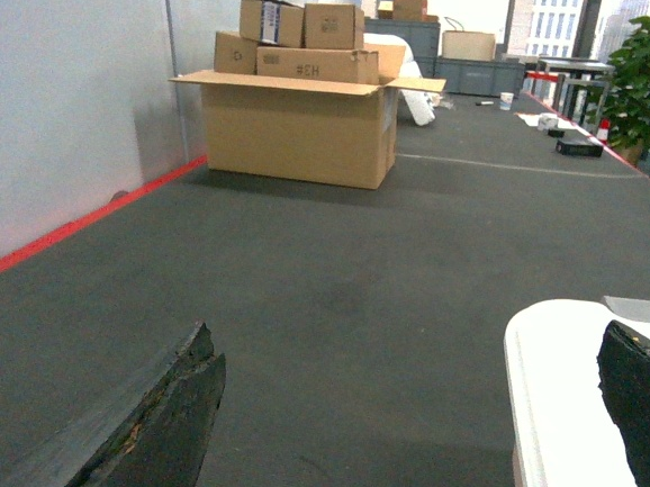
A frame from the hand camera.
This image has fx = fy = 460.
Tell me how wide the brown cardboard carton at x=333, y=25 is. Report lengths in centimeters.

9.7 centimeters

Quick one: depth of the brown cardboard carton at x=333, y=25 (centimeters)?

109.1 centimeters

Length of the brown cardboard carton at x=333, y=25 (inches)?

5.6 inches

